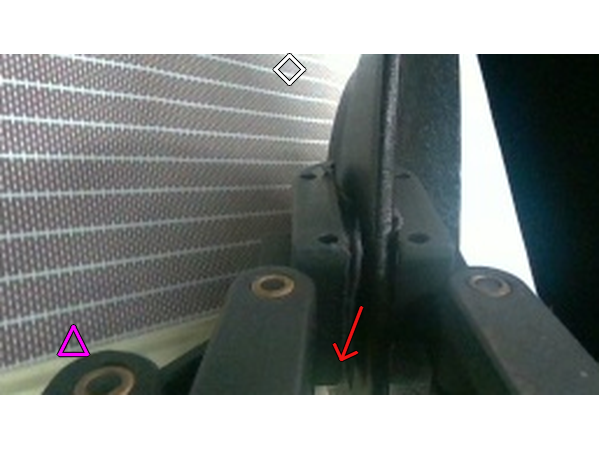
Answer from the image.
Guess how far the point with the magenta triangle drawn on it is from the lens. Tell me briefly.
Around 164 millimeters.

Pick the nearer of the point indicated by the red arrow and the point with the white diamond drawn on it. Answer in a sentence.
I'd say the point indicated by the red arrow.

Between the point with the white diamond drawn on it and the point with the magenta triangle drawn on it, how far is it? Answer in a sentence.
I'd say 182 millimeters.

